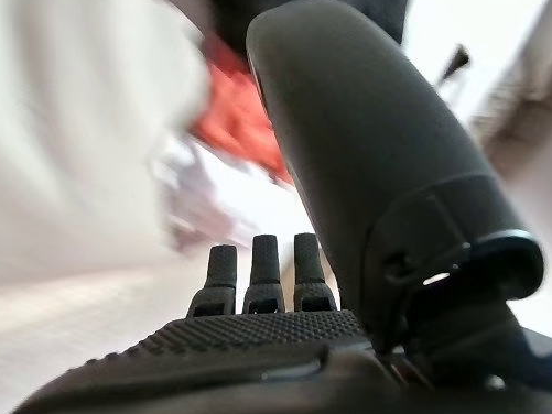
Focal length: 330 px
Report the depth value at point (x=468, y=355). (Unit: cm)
Close to 4.7 cm.
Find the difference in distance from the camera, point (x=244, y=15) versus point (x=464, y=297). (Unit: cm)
20.8 cm, approximately.
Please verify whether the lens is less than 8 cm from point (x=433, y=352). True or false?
true
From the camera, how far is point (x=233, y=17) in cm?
Looks like 25.9 cm.
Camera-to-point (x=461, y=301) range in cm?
5.1 cm.
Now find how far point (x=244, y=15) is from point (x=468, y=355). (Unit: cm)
About 27.5 cm.
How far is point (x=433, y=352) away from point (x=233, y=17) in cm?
Approximately 27.4 cm.
